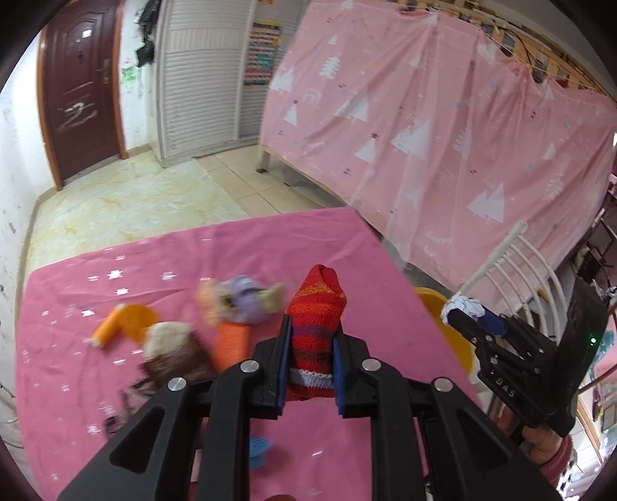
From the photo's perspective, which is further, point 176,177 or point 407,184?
point 176,177

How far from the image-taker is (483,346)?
0.15 m

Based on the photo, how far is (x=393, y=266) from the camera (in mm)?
330

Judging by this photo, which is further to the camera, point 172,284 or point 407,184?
point 407,184

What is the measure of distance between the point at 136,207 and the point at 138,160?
2.818ft

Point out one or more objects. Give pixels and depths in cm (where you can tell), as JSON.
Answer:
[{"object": "yellow bin", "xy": [452, 335]}, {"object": "orange thread spool", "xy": [108, 328]}, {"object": "red striped knitted sock", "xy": [316, 308], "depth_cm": 10.2}, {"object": "brown wrapper", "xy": [181, 362], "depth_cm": 14.8}, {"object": "paper ball", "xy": [463, 306], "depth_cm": 19.2}]

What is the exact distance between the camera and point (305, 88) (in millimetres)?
1200

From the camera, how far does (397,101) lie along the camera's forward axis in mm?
943

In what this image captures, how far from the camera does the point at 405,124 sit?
97.9 centimetres

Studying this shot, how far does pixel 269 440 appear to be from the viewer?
159 mm

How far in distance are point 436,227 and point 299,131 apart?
1014 mm

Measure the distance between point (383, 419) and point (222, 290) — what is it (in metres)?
0.20

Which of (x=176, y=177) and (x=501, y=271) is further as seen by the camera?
(x=176, y=177)

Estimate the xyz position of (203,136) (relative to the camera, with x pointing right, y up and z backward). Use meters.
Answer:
(-0.960, 1.136, -1.755)

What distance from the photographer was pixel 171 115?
1.39 meters

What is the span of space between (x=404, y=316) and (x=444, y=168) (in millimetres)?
994

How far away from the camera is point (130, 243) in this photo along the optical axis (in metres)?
0.26

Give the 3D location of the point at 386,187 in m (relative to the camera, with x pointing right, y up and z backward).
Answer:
(0.402, 0.397, -1.158)
